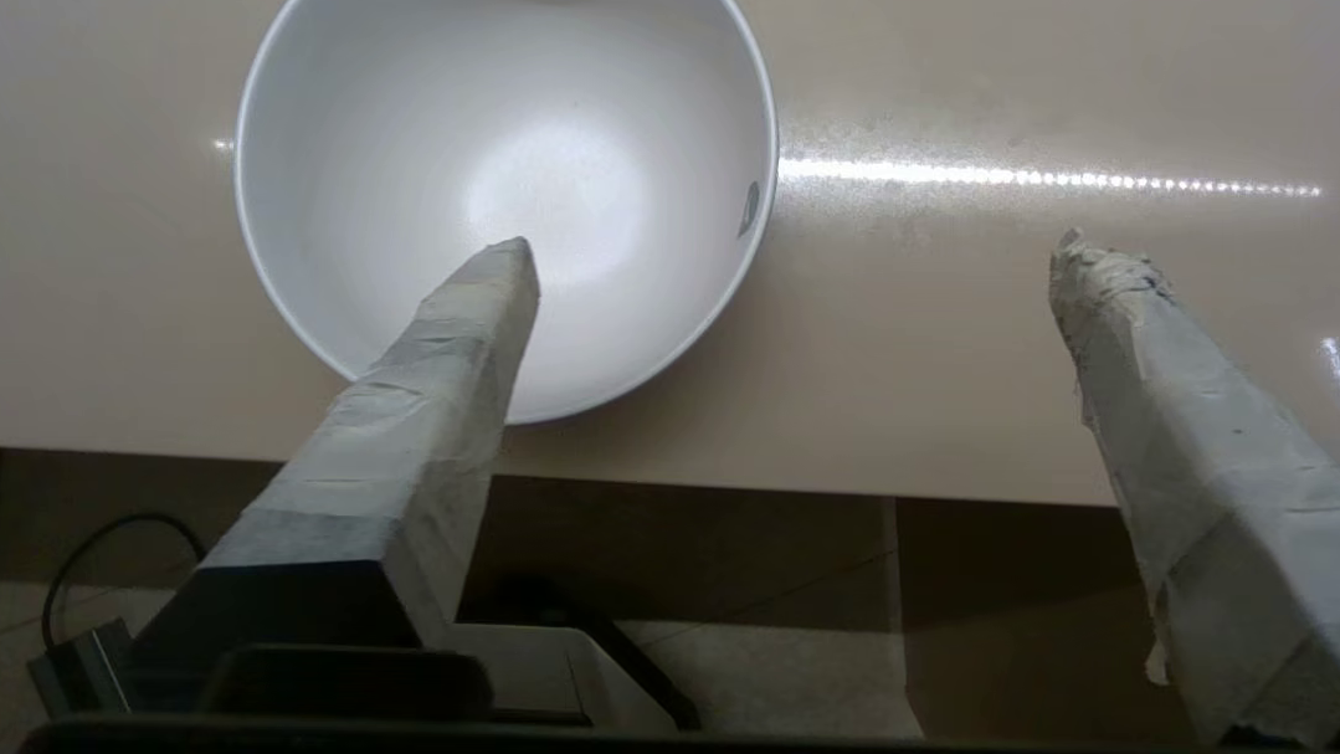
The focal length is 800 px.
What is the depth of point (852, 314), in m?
0.23
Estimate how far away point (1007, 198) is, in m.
0.23
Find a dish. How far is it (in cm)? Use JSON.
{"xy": [497, 107], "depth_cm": 20.9}
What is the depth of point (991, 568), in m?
0.65
